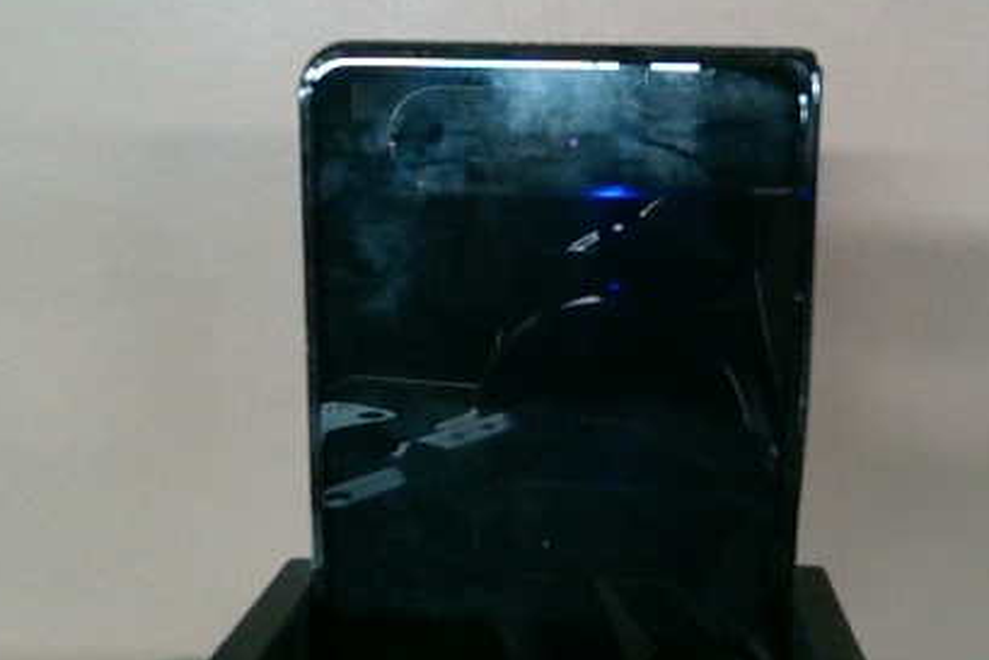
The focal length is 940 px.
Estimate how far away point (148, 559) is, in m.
0.27
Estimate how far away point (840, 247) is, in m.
0.25
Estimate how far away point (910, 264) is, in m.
0.25
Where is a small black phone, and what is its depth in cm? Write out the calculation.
Position in the image: (562, 233)
Edges: (313, 441), (801, 441)
Span in the image = 801 − 313 = 488 px
Real span ≈ 7.6 cm
Depth = focal length × real span ÷ span in the image = 940 × 7.6 ÷ 488 = 14.6 cm
